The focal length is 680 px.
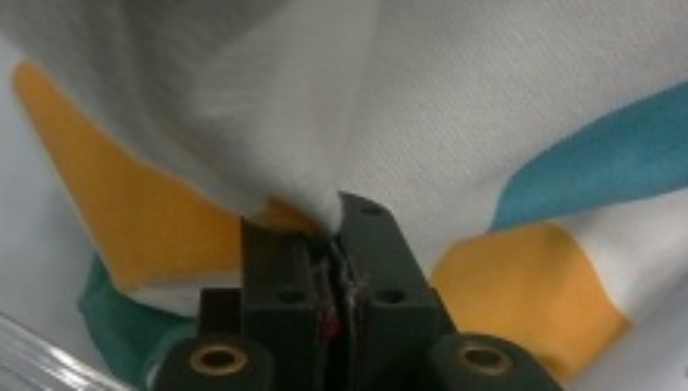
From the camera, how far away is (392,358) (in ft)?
0.264

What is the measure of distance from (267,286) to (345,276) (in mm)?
11

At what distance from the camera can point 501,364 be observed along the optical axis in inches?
2.97

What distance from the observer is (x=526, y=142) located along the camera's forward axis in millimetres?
159

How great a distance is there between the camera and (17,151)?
22.0cm

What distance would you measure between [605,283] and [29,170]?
0.183 metres

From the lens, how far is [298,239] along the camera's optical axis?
100 mm

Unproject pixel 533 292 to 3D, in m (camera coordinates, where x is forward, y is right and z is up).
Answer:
(0.193, 0.051, -0.027)

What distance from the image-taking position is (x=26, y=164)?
0.714ft

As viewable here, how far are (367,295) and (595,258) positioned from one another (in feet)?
0.466

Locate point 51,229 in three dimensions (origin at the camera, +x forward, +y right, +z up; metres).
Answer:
(0.205, -0.093, -0.011)

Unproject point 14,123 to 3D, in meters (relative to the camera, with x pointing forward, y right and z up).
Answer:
(0.226, -0.116, 0.026)

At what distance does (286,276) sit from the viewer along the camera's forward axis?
0.087 meters

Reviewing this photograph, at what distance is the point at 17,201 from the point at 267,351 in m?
0.169

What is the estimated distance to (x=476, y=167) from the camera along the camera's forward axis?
0.151 metres

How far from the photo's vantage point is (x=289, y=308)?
0.260 ft
